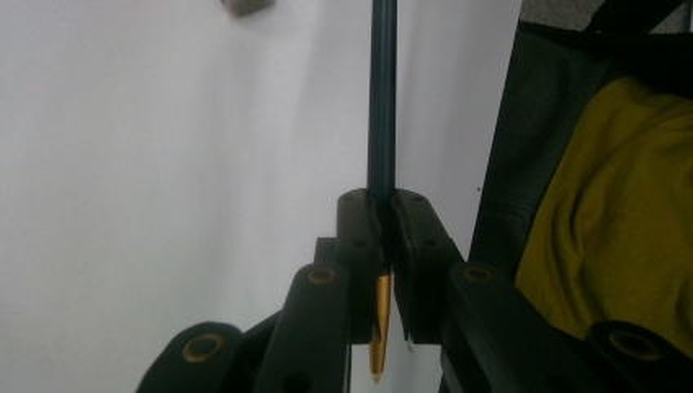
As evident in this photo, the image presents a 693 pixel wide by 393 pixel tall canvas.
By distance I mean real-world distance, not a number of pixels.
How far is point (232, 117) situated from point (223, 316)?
0.342 feet

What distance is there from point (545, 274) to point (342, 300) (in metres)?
0.263

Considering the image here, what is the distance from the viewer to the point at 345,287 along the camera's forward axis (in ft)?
0.218

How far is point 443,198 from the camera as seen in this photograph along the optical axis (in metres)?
0.200

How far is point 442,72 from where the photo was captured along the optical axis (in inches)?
8.24

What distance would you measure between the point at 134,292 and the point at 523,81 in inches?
12.43

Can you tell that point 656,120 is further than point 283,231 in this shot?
Yes

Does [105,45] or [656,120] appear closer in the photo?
[105,45]

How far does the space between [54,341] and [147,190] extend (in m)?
0.082

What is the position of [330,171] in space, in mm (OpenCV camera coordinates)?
(-9, -14, 194)

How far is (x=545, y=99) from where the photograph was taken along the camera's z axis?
0.969ft

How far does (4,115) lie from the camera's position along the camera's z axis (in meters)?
0.177

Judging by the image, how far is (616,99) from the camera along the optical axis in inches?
11.79

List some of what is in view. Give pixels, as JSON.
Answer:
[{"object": "stick", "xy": [381, 99]}]

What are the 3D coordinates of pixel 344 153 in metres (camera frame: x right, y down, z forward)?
(-0.002, -0.024, 0.196)

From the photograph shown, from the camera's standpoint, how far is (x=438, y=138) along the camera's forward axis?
0.204 metres

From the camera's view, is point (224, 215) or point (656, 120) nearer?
point (224, 215)

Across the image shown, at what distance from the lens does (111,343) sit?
0.170 meters
